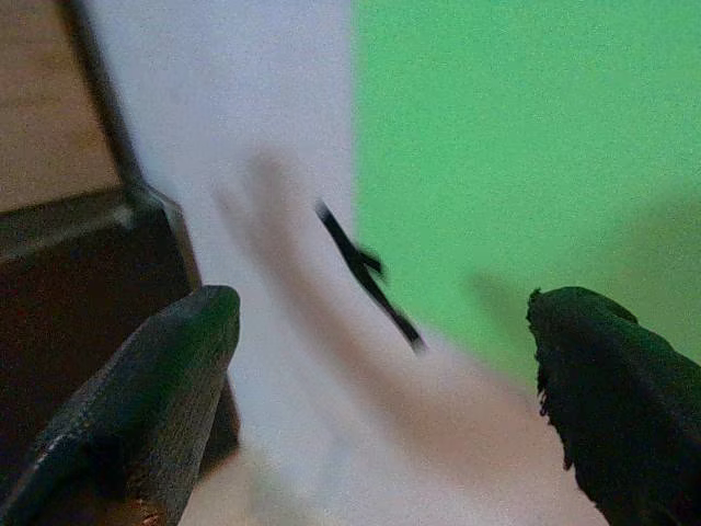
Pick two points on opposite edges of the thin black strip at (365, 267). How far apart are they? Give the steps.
Physical size ≈ 13.1 cm
Opposite edges: (321, 200), (421, 350)
Size in the image = √((421 − 321)² + (350 − 200)²) = 180 px
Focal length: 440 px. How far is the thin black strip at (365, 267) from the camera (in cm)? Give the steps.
Distance from the camera = focal length × physical size ÷ size in the image = 440 × 13.1 ÷ 180 = 32.0 cm
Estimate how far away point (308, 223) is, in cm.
35.9
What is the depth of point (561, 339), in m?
0.088
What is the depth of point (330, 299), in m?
0.389
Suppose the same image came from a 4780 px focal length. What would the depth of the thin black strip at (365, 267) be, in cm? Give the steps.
Distance from the camera = focal length × physical size ÷ size in the image = 4780 × 13.1 ÷ 180 = 347.9 cm
